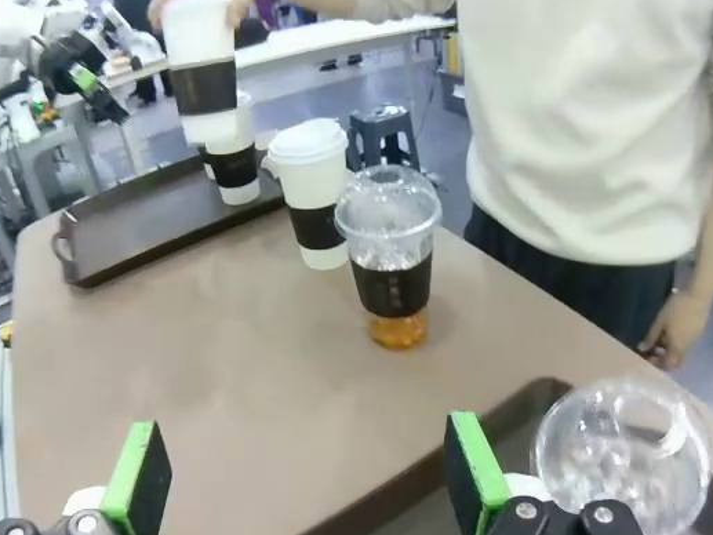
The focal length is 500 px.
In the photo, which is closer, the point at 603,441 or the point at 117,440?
the point at 603,441

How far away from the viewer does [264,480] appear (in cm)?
38.4

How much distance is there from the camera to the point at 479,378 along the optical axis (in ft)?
1.474

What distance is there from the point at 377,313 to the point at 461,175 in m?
2.360

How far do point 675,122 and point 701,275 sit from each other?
0.208 metres

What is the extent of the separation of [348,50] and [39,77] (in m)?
1.615

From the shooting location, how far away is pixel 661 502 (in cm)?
29.2

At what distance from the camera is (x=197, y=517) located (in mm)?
356

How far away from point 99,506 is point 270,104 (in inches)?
174.28

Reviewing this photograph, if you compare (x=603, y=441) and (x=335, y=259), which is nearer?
(x=603, y=441)

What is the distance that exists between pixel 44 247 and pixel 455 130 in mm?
2903

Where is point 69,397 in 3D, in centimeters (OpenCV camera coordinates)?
(-31.7, 14.3, 47.7)

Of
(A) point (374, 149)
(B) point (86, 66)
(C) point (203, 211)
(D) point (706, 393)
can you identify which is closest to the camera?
(B) point (86, 66)

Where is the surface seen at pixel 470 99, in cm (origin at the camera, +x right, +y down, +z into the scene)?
(14.7, -21.5, 60.8)

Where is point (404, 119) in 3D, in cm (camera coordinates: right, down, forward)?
(24.6, -75.7, 247.7)

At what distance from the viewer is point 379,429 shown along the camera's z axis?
1.362 ft

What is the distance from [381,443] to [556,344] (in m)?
0.205

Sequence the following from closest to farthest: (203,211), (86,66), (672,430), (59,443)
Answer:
(672,430), (59,443), (86,66), (203,211)

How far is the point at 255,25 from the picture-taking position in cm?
199.7

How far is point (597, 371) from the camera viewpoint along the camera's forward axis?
17.05 inches

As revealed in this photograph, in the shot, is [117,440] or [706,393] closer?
[117,440]

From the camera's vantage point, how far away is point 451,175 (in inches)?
106.36

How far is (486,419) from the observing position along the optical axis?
1.241ft
